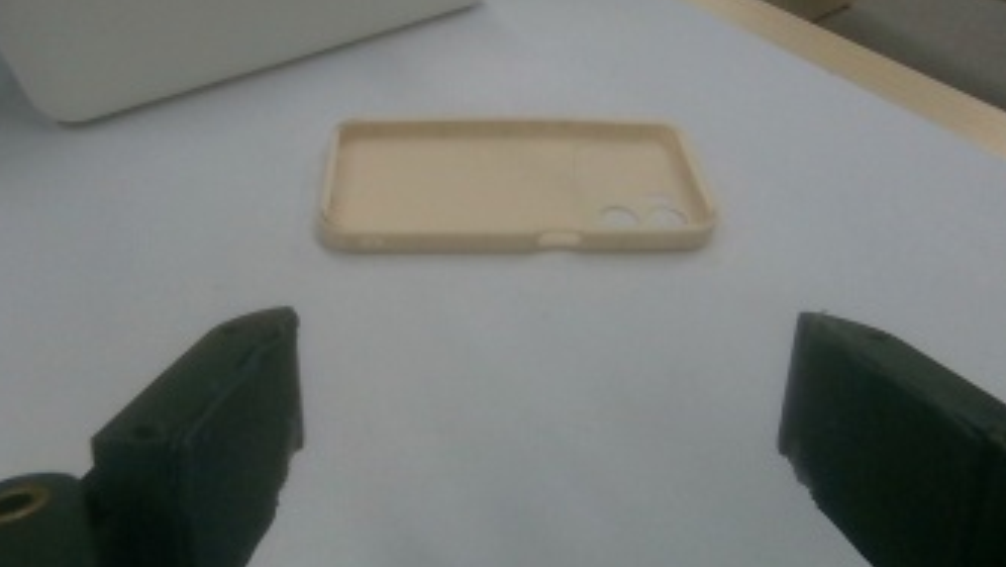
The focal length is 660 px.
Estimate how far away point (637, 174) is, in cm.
30.8
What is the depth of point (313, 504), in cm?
19.7
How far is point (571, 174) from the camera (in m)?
0.305
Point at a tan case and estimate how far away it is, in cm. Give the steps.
Position in the image: (516, 183)
Endpoints: (322, 186), (704, 186)
Apparent size = 704 - 322 = 382 px
Physical size: about 17.0 cm
Depth = focal length * physical size / apparent size = 660 * 17.0 / 382 = 29.4 cm
